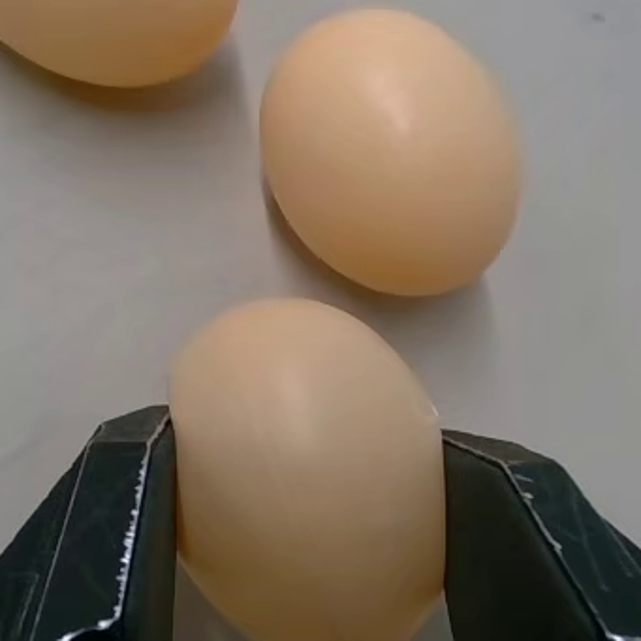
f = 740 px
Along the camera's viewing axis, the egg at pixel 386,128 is 10.1 cm out.
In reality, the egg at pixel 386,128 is 3.9 cm wide.
